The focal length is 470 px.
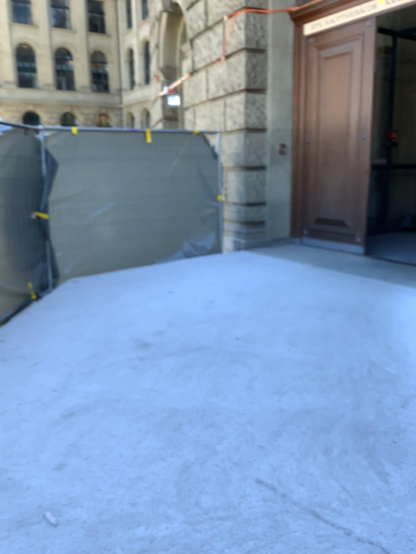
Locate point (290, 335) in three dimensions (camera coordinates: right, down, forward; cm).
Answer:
(62, 46, 356)

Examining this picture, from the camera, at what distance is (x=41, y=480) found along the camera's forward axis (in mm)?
2100

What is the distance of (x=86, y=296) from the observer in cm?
480

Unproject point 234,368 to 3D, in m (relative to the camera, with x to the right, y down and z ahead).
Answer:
(0.17, 0.61, 3.08)

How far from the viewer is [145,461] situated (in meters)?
2.20

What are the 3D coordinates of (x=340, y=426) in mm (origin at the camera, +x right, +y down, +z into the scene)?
(676, 778, 2406)

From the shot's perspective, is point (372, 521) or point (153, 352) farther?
point (153, 352)

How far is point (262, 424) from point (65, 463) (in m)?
1.00

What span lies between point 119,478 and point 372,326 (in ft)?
7.59

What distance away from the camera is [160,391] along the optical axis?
111 inches

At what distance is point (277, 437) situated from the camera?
7.68 feet

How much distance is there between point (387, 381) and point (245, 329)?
48.4 inches

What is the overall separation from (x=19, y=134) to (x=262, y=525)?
4382mm

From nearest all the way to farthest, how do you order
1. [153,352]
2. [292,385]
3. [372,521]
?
[372,521] < [292,385] < [153,352]

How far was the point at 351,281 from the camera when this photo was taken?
4.73 meters

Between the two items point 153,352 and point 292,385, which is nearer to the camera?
point 292,385

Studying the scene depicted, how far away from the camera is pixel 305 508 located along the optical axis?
1.90 meters

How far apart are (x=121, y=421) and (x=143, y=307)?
75.0 inches

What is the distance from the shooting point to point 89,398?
9.07ft

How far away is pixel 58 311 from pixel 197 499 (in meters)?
2.82

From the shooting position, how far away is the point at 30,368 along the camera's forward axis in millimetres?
3188

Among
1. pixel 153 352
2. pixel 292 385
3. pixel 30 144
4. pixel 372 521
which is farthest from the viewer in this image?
pixel 30 144
